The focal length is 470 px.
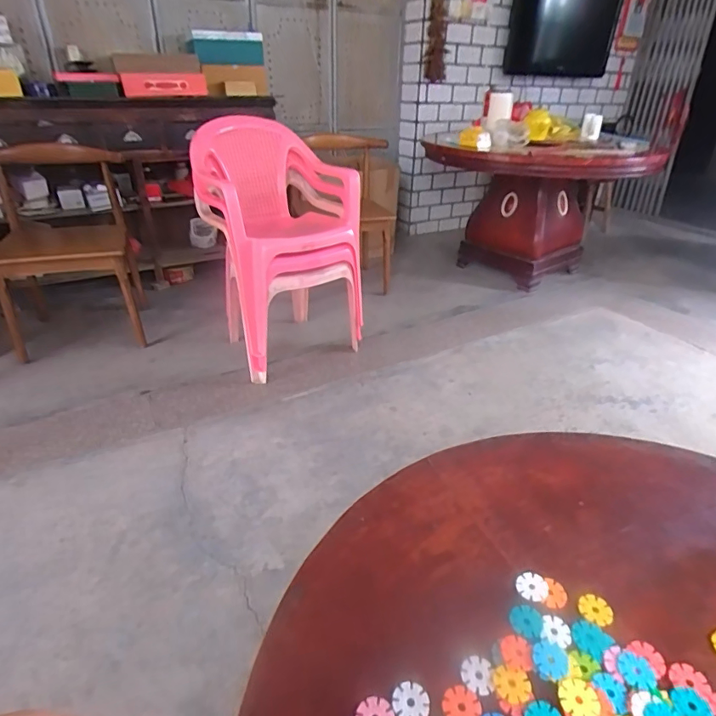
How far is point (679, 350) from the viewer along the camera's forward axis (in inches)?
74.11

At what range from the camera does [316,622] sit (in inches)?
18.20

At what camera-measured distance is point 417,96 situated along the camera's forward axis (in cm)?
258.5

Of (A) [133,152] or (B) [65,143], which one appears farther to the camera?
(A) [133,152]

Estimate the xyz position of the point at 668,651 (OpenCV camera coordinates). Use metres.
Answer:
(0.290, 0.274, 0.441)

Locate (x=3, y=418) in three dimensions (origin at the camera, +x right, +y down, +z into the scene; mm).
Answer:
(-1071, 184, 1430)

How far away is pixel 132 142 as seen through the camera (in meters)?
1.953

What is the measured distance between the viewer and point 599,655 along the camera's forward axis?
434 millimetres

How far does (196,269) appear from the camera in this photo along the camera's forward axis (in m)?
2.327

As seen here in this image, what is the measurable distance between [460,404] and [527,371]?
0.366 meters

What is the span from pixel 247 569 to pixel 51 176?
1789mm

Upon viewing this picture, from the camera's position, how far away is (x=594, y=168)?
1.820 m

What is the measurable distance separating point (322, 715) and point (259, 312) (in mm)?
1345

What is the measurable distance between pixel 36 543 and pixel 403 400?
107.6cm

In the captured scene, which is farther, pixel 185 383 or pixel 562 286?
pixel 562 286

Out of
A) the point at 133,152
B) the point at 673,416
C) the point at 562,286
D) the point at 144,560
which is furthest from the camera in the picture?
the point at 562,286

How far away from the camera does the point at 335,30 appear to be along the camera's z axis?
2445mm

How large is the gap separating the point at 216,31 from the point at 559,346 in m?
2.034

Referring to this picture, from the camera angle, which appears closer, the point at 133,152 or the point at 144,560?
the point at 144,560

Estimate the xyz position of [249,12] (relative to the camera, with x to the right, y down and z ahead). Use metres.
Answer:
(-0.497, -1.584, 2.167)

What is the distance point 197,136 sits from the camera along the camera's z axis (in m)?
1.690

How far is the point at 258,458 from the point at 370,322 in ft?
2.936

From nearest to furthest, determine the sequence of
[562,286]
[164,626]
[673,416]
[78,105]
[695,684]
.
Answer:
[695,684] → [164,626] → [673,416] → [78,105] → [562,286]
